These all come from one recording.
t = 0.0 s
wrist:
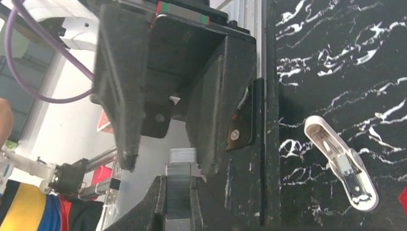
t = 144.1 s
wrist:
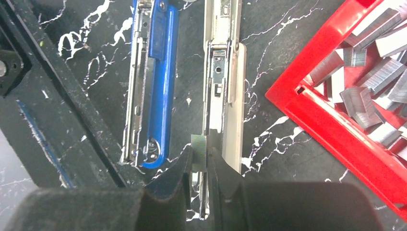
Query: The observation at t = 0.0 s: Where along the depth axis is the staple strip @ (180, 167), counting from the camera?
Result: 0.143 m.
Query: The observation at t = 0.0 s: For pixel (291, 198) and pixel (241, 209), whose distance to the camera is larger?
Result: Pixel (241, 209).
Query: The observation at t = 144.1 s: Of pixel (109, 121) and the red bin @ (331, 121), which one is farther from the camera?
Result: Pixel (109, 121).
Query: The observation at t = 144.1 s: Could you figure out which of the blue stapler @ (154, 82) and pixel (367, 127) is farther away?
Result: The blue stapler @ (154, 82).
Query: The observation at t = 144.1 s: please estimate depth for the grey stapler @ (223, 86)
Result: 0.154 m.
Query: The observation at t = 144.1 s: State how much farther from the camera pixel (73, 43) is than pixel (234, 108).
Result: 0.054 m.
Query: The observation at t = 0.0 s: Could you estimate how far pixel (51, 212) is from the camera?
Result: 0.918 m.
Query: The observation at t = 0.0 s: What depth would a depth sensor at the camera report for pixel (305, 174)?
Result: 0.389 m.
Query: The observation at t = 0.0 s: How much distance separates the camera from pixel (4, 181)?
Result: 0.854 m.
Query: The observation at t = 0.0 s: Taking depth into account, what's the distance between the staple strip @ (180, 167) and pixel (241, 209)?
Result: 0.335 m.
